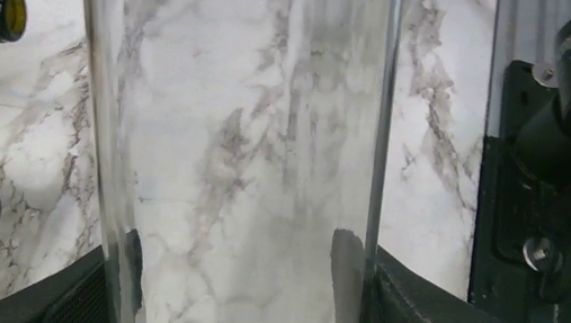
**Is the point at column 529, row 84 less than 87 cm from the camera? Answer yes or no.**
Yes.

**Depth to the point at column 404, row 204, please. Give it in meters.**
Around 0.384 m.

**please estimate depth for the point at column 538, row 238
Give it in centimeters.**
Around 38.0 cm.

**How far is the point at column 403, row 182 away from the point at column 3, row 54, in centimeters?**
Around 34.3 cm.

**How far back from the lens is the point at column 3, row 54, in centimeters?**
About 39.3 cm.

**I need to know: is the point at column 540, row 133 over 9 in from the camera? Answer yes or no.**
Yes.

